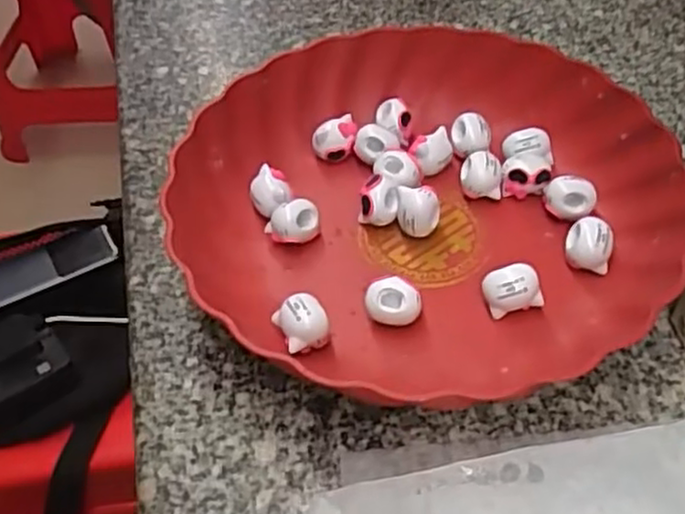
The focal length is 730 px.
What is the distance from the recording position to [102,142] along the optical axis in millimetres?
1667

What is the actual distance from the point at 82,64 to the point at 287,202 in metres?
1.893

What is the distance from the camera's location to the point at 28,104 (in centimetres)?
161.9

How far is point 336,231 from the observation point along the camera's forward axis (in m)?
0.386

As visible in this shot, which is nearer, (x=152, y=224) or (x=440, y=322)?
(x=440, y=322)

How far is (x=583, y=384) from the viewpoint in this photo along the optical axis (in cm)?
32.0

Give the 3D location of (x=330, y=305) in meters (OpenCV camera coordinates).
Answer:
(-0.006, 0.024, 0.355)

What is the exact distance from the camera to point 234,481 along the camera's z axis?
0.987 ft

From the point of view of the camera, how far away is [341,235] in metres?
0.386

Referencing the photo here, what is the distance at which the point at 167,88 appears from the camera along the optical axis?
0.488 m

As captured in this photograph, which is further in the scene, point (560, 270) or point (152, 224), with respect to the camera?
point (152, 224)

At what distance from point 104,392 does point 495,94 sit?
1.360 ft

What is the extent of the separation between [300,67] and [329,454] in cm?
22.5

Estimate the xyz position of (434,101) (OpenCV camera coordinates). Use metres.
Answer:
(0.056, -0.095, 0.442)

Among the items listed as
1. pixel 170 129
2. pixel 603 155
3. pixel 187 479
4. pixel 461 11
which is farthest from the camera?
pixel 461 11

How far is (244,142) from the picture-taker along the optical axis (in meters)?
0.403

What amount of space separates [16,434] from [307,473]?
16.00 inches

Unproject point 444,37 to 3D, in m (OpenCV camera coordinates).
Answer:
(0.060, -0.128, 0.426)

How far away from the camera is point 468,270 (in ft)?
1.204

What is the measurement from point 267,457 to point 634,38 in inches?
14.88

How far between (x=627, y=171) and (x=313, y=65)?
18.5 cm

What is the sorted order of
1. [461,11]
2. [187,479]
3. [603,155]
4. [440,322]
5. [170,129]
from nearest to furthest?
[187,479] → [440,322] → [603,155] → [170,129] → [461,11]
